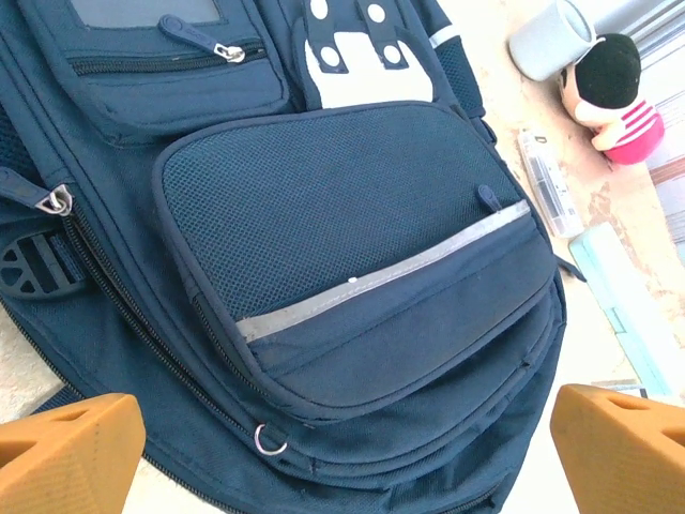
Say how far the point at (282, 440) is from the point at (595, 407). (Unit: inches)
5.8 inches

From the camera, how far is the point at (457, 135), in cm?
29.3 centimeters

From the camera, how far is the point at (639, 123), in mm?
538 millimeters

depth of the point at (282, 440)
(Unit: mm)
192 millimeters

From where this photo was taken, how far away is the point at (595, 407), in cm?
7.8 centimeters

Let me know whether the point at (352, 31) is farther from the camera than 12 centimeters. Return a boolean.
True

